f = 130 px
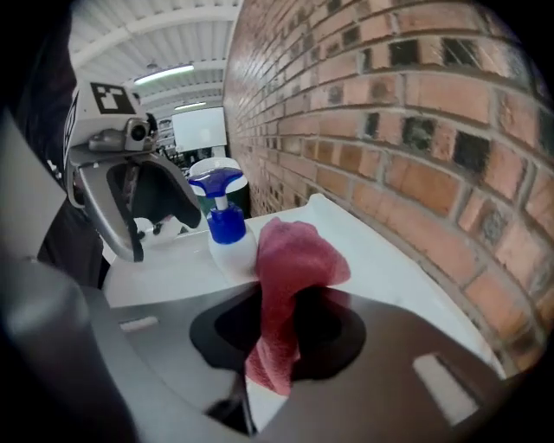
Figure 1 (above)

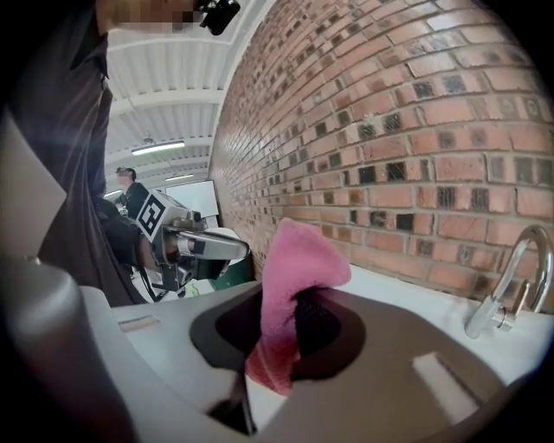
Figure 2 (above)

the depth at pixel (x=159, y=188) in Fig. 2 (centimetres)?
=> 460.9 cm.
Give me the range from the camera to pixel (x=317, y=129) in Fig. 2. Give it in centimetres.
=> 40.4 cm.
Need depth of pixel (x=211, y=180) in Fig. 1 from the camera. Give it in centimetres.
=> 8.2 cm.
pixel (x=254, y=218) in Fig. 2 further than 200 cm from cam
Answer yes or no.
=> No.
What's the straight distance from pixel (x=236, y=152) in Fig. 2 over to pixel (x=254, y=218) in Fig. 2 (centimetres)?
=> 71.1 cm.
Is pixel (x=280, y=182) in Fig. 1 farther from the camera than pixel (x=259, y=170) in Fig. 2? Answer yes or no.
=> No.
